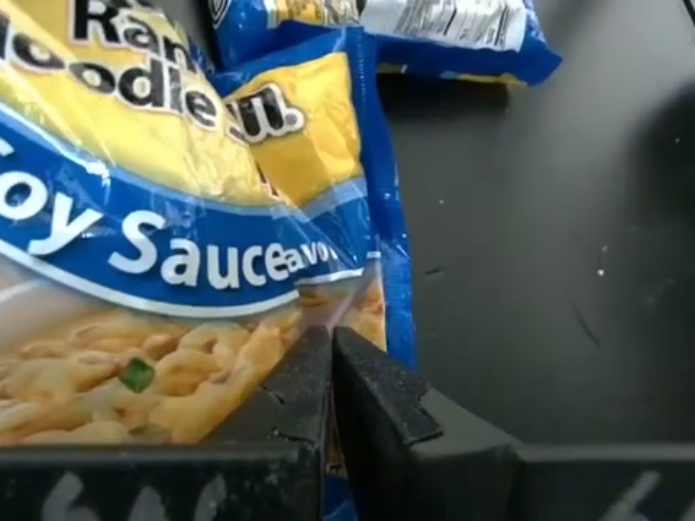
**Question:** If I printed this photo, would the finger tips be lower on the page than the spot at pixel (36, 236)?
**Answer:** yes

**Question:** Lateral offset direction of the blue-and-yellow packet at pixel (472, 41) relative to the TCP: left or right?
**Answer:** right

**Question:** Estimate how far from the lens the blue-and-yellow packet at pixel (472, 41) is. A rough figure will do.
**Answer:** 15 centimeters

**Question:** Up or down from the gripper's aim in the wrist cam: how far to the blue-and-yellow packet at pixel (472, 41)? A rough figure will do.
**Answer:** up: 7 centimeters

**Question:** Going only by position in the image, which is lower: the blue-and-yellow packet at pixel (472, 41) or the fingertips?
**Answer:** the fingertips

